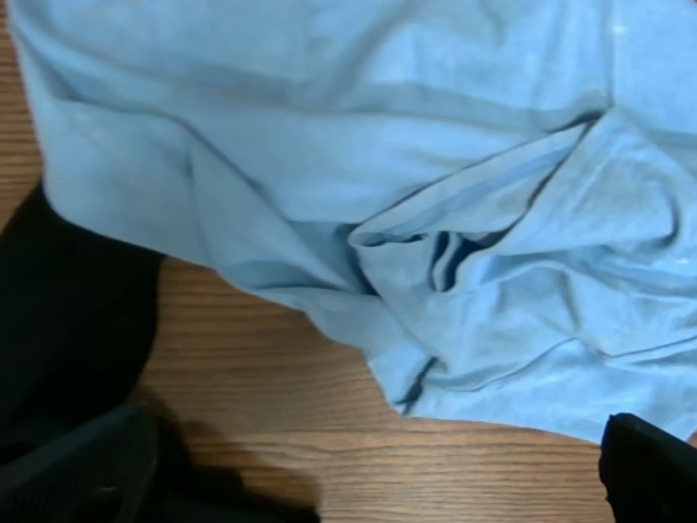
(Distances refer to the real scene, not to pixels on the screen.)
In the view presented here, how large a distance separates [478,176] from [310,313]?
0.113 meters

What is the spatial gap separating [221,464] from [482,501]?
0.159 meters

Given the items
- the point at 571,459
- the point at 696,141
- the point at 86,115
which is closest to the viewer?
the point at 86,115

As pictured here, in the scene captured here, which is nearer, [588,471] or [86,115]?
[86,115]

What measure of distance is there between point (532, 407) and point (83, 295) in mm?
244

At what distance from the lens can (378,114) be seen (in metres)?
0.236

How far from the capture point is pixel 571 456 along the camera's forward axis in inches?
11.04

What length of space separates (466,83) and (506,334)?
5.32 inches

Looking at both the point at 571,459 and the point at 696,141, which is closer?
the point at 696,141

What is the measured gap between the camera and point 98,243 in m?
0.238

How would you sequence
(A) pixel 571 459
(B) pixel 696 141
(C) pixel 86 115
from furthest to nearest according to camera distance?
(A) pixel 571 459 > (B) pixel 696 141 > (C) pixel 86 115

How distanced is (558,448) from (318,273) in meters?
0.183

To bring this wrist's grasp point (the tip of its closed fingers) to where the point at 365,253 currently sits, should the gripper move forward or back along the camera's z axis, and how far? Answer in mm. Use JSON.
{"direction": "forward", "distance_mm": 153}

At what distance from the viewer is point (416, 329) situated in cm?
25.4

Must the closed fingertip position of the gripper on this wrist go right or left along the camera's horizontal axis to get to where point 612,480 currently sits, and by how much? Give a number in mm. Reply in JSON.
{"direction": "right", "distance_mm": 46}

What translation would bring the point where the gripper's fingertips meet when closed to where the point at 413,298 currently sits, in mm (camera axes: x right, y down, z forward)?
(29, -14, 159)

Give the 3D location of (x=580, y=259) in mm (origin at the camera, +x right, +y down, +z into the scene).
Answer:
(127, -1, 250)

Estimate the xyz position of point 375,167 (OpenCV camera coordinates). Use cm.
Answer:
(1.4, -4.7, 23.9)

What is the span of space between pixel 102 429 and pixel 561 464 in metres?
0.282

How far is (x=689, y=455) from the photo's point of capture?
6.9cm

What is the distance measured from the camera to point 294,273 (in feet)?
0.822

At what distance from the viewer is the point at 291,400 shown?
0.270 metres

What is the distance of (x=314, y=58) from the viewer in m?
0.239

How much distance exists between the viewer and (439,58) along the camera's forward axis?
23.9cm

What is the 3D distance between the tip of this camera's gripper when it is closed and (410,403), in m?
0.174

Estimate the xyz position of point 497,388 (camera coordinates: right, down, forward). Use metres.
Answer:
(0.082, 0.070, 0.254)

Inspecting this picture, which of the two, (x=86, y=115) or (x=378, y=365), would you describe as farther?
(x=378, y=365)
